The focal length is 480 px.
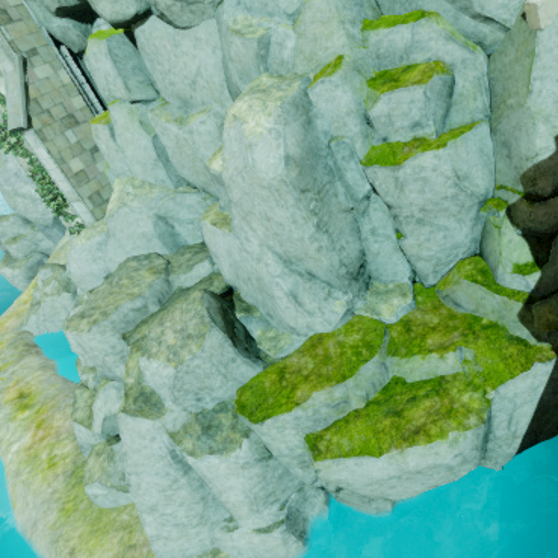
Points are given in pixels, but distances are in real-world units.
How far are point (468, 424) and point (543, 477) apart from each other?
3.18 m

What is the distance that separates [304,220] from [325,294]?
189 cm

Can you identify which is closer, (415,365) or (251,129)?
(251,129)

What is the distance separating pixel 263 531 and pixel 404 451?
376cm

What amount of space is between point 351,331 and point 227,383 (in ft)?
9.16

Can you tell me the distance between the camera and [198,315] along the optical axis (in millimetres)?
10601

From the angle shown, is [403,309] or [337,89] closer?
[337,89]

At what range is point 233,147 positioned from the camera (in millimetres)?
9762

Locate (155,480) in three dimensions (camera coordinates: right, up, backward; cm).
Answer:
(-245, -406, -1087)

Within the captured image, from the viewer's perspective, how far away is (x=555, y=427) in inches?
385

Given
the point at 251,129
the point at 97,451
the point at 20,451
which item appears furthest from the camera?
the point at 20,451

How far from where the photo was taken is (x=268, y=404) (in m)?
9.93

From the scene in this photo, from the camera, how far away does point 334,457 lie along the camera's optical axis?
373 inches

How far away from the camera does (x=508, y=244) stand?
9091mm

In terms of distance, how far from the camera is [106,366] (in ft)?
42.8

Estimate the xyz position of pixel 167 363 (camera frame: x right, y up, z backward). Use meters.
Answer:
(-2.17, -1.64, -10.35)

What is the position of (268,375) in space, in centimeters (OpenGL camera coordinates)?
(-15, -196, -1047)

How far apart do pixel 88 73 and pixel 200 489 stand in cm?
1310

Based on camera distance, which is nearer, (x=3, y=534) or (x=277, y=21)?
(x=277, y=21)

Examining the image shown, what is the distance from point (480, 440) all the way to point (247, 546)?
553cm

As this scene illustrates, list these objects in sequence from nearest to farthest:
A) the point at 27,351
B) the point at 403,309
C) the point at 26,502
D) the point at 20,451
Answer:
the point at 403,309, the point at 26,502, the point at 20,451, the point at 27,351

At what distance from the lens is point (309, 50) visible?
9.88m

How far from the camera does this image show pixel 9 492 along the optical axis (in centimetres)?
1679
